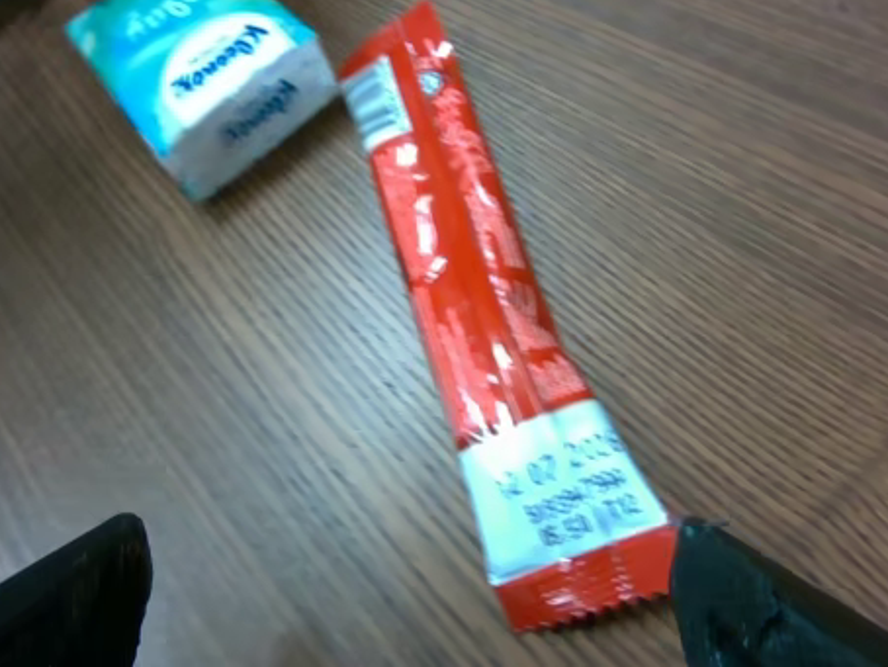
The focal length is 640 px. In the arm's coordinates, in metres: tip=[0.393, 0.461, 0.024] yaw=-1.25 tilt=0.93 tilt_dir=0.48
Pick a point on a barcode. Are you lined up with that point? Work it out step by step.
Barcode: at (370, 88)
Spot straight below the gripper: (442, 570)
Error right in the picture: about -0.017 m
Error up in the picture: about 0.121 m
Picture right, in the arm's axes = (cos(yaw), sin(yaw)) = (cos(-1.25), sin(-1.25)) = (0.315, -0.949)
Picture up, in the arm's axes = (-sin(yaw), cos(yaw)) = (0.949, 0.315)
Move = error right * picture right + error up * picture up = -0.017 * (0.315, -0.949) + 0.121 * (0.949, 0.315) = (0.109, 0.054) m
Target = tip + move = (0.393, 0.461) + (0.109, 0.054) = (0.502, 0.515) m
Length of the move = sqrt(0.109^2 + 0.054^2) = 0.122 m
Lined up (within 0.02 m)? 0.122 >= 0.02, so no
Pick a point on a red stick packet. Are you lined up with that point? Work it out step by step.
Red stick packet: at (576, 529)
Spot straight below the gripper: (442, 570)
Error right in the picture: about 0.026 m
Error up in the picture: about 0.005 m
Picture right, in the arm's axes = (cos(yaw), sin(yaw)) = (cos(-1.25), sin(-1.25)) = (0.315, -0.949)
Picture up, in the arm's axes = (-sin(yaw), cos(yaw)) = (0.949, 0.315)
Move = error right * picture right + error up * picture up = 0.026 * (0.315, -0.949) + 0.005 * (0.949, 0.315) = (0.013, -0.023) m
Target = tip + move = (0.393, 0.461) + (0.013, -0.023) = (0.406, 0.438) m
Length of the move = sqrt(0.013^2 + (-0.023)^2) = 0.026 m
Lined up (within 0.02 m)? 0.026 >= 0.02, so no
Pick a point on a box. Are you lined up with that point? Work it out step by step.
Box: at (210, 63)
Spot straight below the gripper: (442, 570)
Error right in the picture: about -0.054 m
Error up in the picture: about 0.119 m
Picture right, in the arm's axes = (cos(yaw), sin(yaw)) = (cos(-1.25), sin(-1.25)) = (0.315, -0.949)
Picture up, in the arm's axes = (-sin(yaw), cos(yaw)) = (0.949, 0.315)
Move = error right * picture right + error up * picture up = -0.054 * (0.315, -0.949) + 0.119 * (0.949, 0.315) = (0.096, 0.089) m
Target = tip + move = (0.393, 0.461) + (0.096, 0.089) = (0.489, 0.550) m
Length of the move = sqrt(0.096^2 + 0.089^2) = 0.131 m
Lined up (within 0.02 m)? 0.131 >= 0.02, so no
